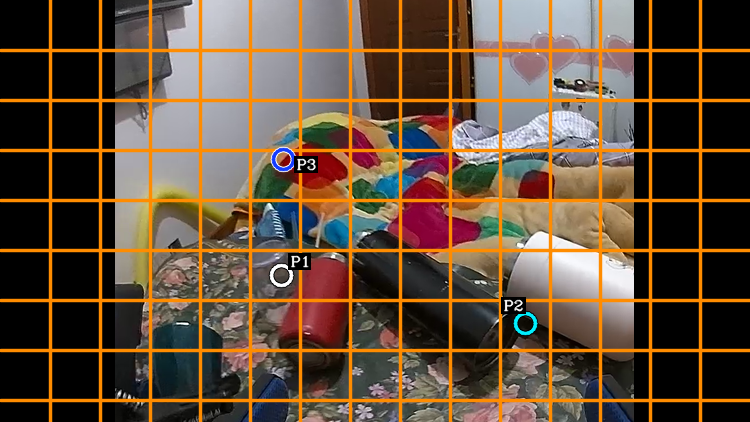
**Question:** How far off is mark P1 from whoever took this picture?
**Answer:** 36.5 cm.

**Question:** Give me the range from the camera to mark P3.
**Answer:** 87.6 cm.

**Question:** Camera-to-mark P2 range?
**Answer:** 30.7 cm.

